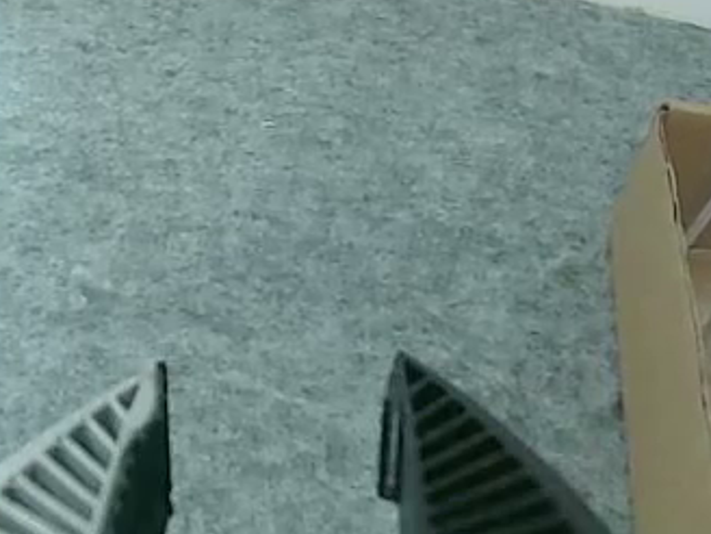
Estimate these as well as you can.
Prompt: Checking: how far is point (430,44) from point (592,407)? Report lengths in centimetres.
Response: about 21 centimetres

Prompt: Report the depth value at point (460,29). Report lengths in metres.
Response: about 0.50 metres

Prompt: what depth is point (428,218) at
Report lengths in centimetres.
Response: about 40 centimetres

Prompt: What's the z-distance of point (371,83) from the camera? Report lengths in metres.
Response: about 0.45 metres

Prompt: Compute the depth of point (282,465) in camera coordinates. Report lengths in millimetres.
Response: about 312 millimetres

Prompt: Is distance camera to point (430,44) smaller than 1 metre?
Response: yes

